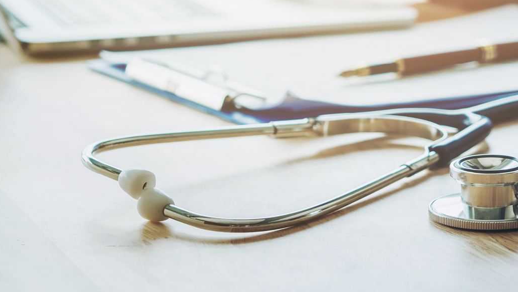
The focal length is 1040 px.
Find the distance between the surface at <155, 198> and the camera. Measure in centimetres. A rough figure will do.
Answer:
40
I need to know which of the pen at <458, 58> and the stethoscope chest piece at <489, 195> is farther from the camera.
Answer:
pen
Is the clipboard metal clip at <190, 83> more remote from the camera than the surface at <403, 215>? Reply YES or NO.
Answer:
YES
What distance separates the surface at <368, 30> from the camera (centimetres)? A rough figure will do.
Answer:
73
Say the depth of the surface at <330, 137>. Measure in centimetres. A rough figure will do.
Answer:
49
